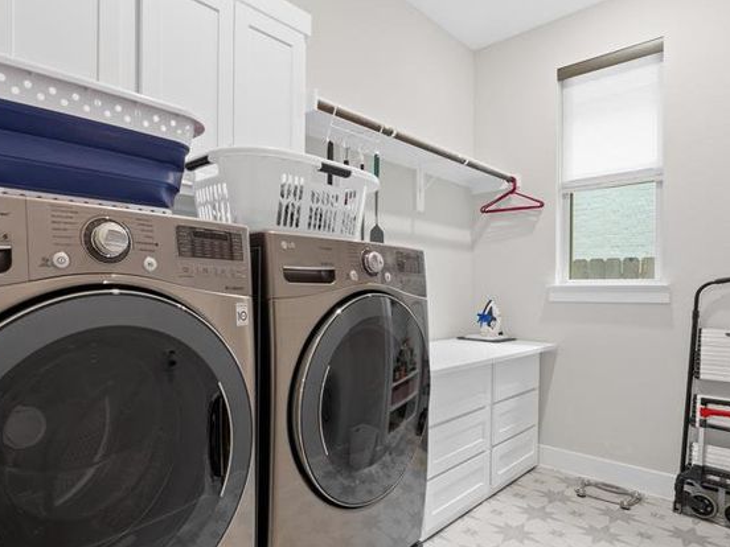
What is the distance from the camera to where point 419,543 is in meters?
1.51

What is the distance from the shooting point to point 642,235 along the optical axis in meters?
3.15

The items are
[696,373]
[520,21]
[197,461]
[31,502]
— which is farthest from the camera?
[520,21]

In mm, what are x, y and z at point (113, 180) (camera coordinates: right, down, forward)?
(-495, -182, 918)

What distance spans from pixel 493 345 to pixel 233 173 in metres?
2.14

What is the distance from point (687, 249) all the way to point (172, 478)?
2.96 meters

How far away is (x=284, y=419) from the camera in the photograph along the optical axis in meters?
1.04

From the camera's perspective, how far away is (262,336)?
3.42ft

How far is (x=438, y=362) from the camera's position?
2.15 m

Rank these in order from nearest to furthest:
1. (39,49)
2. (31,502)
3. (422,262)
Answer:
(31,502) → (39,49) → (422,262)

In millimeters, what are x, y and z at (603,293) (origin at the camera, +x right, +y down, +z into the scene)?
(1370, 127, 3106)

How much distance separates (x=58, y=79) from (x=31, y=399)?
0.56m

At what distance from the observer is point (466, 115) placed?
3594 mm

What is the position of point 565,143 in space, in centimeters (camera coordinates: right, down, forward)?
(125, -83, 338)

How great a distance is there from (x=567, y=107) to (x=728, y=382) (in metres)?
1.82

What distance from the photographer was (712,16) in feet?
9.48

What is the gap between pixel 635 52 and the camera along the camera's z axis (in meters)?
3.11

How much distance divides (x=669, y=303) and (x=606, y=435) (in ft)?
2.72

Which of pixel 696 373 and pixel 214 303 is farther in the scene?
pixel 696 373

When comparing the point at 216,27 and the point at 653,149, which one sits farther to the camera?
the point at 653,149

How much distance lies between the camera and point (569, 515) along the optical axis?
99.6 inches

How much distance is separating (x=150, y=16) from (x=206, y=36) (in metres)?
0.20
